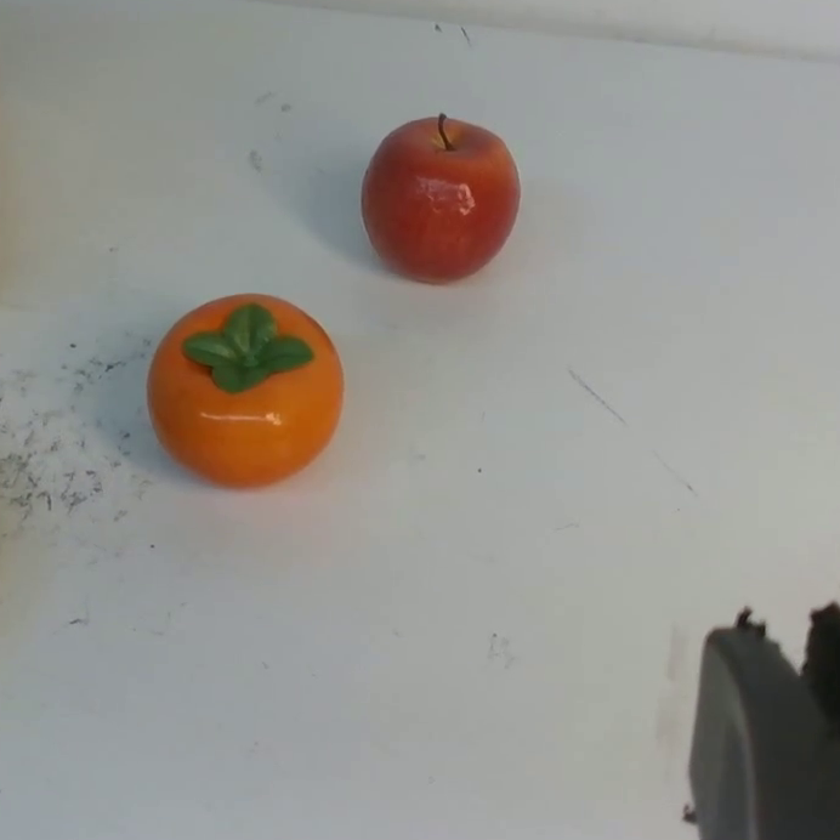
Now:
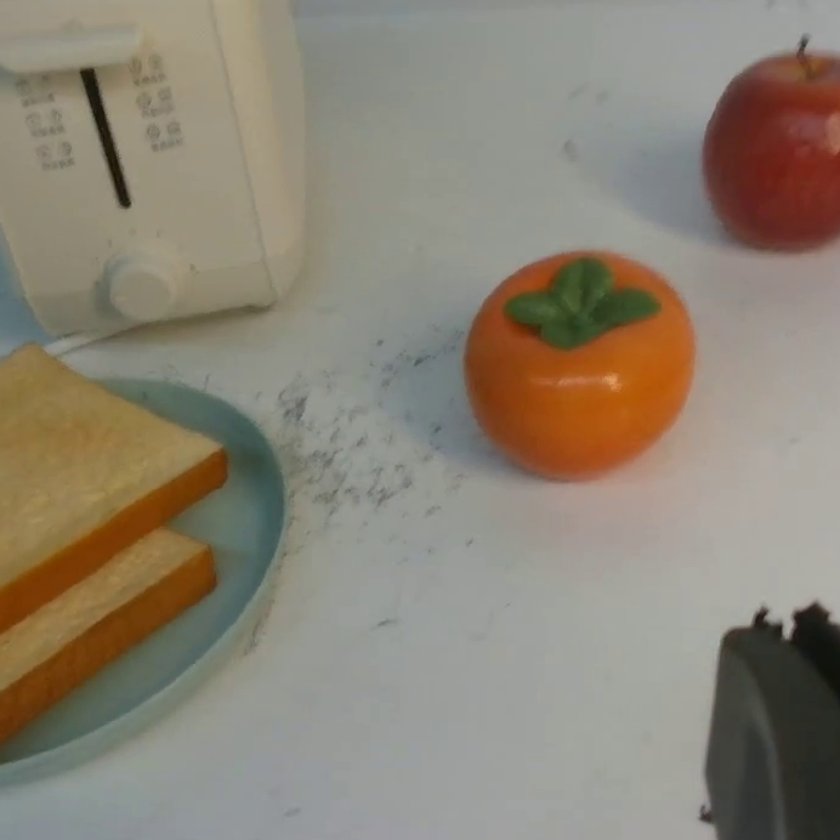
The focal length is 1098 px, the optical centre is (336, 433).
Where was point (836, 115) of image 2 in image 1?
[465, 184]
